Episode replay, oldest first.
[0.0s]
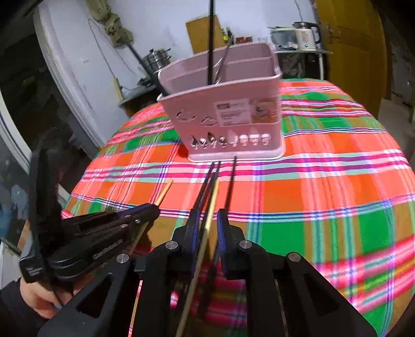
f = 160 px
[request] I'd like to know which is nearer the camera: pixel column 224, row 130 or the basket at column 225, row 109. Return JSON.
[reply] {"value": "basket at column 225, row 109"}
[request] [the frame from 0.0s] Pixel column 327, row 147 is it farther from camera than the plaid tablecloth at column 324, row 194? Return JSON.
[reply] {"value": true}
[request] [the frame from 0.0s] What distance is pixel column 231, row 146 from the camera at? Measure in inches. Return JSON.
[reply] {"value_in": 8.1}
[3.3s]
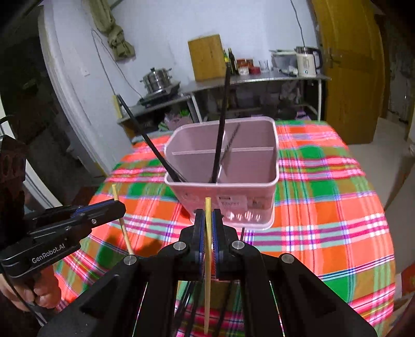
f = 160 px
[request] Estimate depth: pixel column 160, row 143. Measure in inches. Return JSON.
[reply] {"value_in": 22.0}
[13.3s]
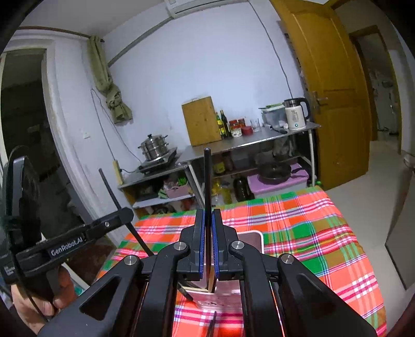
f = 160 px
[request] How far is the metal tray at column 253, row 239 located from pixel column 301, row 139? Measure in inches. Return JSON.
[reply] {"value_in": 56.5}
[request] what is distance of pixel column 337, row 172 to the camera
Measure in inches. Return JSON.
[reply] {"value_in": 46.7}
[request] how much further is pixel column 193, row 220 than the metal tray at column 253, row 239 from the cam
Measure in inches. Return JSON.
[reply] {"value_in": 12.5}
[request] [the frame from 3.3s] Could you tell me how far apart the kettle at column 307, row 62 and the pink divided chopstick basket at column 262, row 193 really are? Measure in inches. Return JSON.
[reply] {"value_in": 46.2}
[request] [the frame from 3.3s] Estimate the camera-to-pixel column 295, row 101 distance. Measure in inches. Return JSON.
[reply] {"value_in": 48.2}
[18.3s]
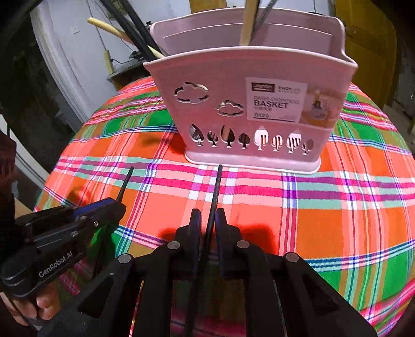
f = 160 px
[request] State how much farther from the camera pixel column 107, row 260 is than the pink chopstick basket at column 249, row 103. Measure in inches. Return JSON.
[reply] {"value_in": 0.9}
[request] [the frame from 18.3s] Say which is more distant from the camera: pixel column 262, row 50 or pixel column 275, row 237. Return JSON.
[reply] {"value": "pixel column 275, row 237"}
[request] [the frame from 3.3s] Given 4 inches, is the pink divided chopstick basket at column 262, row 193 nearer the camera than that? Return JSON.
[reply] {"value": false}
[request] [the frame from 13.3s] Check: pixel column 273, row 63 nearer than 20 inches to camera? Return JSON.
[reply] {"value": false}
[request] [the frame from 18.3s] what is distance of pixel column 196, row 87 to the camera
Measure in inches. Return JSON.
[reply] {"value_in": 3.7}
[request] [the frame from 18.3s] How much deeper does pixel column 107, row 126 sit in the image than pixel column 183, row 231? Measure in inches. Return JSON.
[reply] {"value_in": 6.6}
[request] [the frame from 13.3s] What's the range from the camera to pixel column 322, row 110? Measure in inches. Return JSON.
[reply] {"value_in": 39.2}
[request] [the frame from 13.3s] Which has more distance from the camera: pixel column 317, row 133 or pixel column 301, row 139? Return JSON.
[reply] {"value": "pixel column 301, row 139"}
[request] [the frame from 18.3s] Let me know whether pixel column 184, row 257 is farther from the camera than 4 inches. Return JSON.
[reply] {"value": false}
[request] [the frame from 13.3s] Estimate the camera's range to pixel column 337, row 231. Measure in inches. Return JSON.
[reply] {"value_in": 10.5}
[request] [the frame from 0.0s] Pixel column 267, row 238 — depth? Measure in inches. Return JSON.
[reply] {"value_in": 5.2}
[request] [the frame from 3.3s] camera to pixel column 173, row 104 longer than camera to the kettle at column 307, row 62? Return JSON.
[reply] {"value": true}
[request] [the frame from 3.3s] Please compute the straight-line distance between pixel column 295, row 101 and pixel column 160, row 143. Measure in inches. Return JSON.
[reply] {"value_in": 52.7}
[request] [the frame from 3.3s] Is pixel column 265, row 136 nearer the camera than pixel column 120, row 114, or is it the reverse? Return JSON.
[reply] {"value": "pixel column 265, row 136"}
